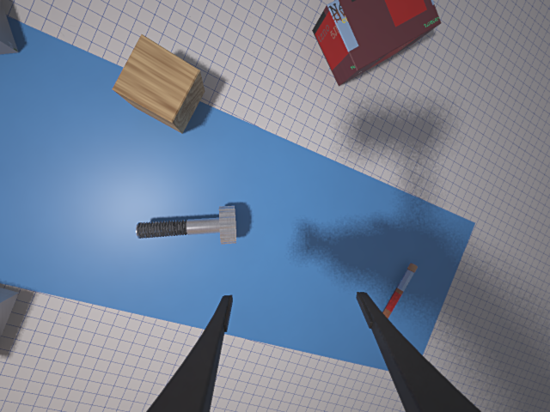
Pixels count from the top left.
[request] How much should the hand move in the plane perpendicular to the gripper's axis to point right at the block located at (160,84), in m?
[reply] Left by 0.100 metres, up by 0.104 metres.
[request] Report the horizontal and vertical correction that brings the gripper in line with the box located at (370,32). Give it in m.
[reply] Right by 0.085 metres, up by 0.153 metres.
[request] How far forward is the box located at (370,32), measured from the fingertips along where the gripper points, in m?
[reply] 0.184 metres.
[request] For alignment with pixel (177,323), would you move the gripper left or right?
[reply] Left.
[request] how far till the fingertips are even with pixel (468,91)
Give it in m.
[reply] 0.243 metres.
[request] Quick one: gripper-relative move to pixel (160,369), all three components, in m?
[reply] Left by 0.135 metres, down by 0.179 metres, forward by 0.077 metres.
